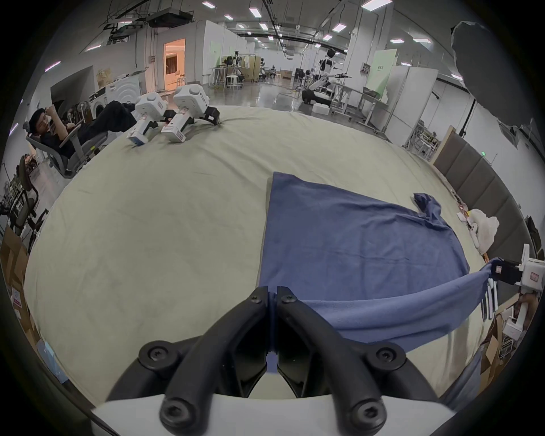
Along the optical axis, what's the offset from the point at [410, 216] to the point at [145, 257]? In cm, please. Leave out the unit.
-14.5
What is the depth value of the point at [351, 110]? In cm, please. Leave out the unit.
361.4
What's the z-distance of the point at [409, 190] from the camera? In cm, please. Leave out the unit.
43.5
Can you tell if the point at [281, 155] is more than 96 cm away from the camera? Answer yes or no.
No
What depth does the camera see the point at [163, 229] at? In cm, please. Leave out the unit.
22.1
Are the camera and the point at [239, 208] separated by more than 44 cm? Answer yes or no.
No
